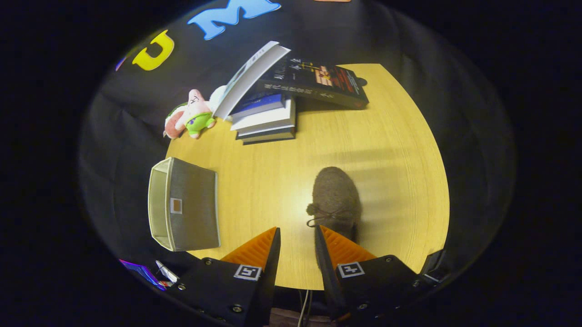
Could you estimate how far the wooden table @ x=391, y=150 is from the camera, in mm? About 278 millimeters from the camera.
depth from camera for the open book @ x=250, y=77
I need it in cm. Approximately 23.7 centimeters.
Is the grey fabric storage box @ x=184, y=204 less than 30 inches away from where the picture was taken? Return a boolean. True
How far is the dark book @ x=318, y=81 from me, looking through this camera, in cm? Estimated at 28.3 centimeters.
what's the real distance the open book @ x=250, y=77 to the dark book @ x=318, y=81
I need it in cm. Somewhere around 15.2 centimeters.
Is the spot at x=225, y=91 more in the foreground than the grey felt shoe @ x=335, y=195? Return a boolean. False
